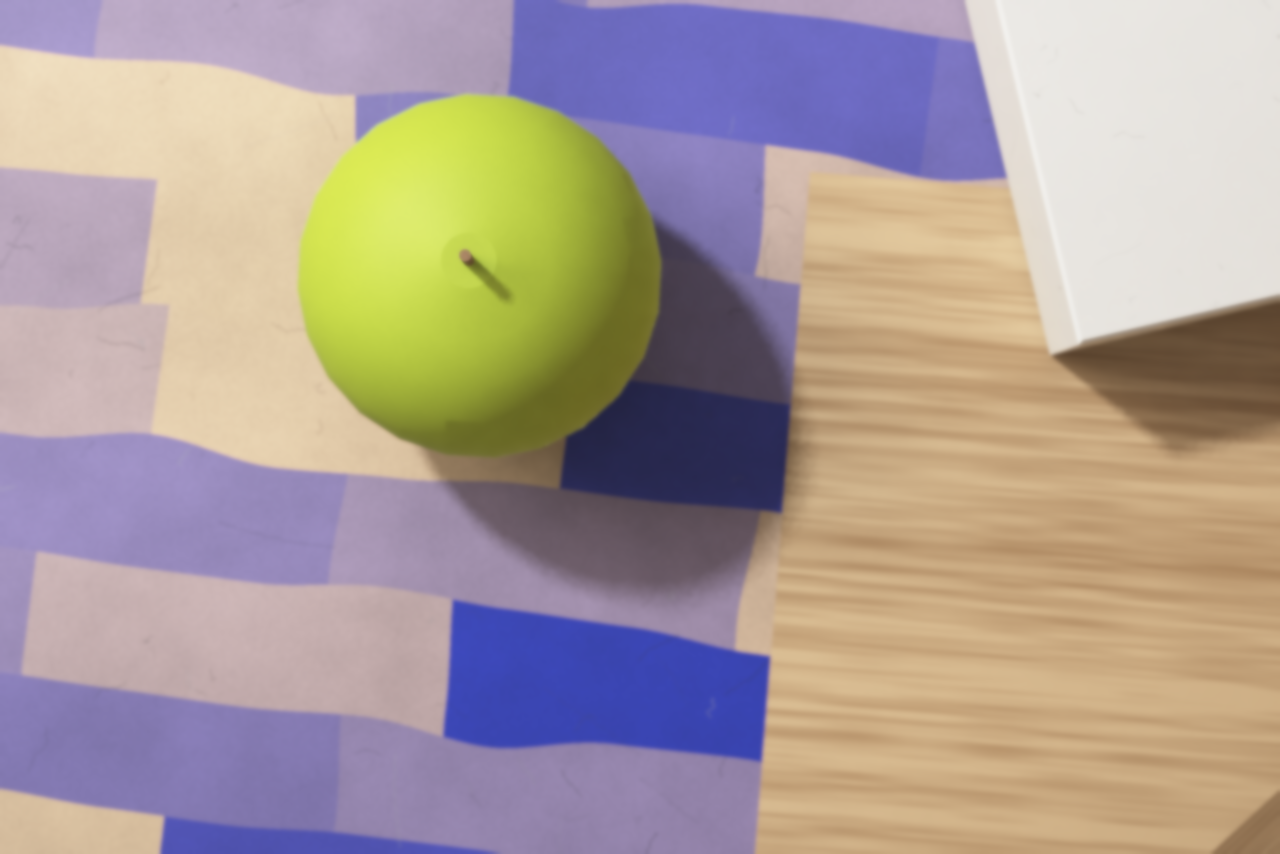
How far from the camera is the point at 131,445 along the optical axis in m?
0.562

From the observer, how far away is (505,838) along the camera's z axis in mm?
559

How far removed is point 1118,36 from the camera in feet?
1.725

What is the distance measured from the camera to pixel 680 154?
0.564 m

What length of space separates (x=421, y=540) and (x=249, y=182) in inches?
3.70

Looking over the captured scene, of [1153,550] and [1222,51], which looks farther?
[1153,550]

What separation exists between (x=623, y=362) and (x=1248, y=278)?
0.139 meters

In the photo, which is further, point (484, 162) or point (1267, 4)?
point (1267, 4)

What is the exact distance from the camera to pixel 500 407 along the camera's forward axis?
500 mm

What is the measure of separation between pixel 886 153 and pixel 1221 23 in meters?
0.083

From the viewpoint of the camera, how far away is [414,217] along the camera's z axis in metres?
0.491

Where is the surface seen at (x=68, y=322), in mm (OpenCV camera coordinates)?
(-135, -25, 563)

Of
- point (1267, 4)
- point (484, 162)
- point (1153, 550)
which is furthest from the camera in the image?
point (1153, 550)

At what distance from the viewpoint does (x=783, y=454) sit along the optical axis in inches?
22.11

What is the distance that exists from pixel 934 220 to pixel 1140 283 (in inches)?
2.31

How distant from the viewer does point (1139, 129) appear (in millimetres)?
525

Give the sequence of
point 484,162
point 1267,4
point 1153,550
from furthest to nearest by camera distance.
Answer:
1. point 1153,550
2. point 1267,4
3. point 484,162

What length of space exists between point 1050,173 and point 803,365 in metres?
0.076

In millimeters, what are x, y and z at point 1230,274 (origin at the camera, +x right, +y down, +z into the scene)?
(130, -34, 524)

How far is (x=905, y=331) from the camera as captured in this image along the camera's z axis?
1.844ft

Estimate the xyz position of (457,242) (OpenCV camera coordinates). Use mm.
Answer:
(-37, -38, 489)

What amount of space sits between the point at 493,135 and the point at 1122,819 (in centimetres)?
21.8

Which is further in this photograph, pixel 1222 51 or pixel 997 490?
pixel 997 490
